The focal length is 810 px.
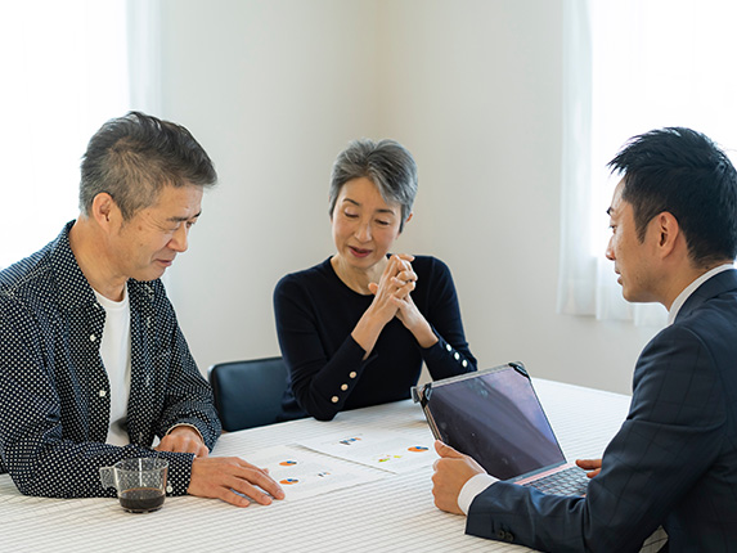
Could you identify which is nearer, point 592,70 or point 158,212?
point 158,212

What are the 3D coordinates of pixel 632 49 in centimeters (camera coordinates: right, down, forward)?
(101, -87, 309)

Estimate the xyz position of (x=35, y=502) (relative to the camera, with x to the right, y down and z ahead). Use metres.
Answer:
(-0.59, 0.40, 1.46)

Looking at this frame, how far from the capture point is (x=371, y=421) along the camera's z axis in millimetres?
2059

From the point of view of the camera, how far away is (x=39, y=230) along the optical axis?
326 cm

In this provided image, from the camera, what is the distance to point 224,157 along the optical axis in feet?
12.6

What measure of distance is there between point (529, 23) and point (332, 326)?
6.37ft

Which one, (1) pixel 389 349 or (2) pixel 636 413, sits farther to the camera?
(1) pixel 389 349

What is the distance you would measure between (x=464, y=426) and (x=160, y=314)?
78 cm

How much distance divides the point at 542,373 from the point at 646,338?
0.59 m

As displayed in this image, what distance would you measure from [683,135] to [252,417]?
1.55 m

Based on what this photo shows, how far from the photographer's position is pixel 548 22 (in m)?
3.49

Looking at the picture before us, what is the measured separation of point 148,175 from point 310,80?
262 centimetres

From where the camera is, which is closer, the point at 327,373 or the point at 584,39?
the point at 327,373

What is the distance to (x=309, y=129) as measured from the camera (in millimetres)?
4141

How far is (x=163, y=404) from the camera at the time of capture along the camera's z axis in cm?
192

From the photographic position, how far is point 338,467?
1.66m

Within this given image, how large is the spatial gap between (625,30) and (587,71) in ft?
0.72

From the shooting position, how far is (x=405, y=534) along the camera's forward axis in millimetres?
1302

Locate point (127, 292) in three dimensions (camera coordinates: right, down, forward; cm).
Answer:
(-55, 4, 186)

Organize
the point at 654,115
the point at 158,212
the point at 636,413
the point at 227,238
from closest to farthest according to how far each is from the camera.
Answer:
1. the point at 636,413
2. the point at 158,212
3. the point at 654,115
4. the point at 227,238

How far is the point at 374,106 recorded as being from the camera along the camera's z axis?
4414 millimetres

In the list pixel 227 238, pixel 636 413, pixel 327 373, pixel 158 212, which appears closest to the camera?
pixel 636 413
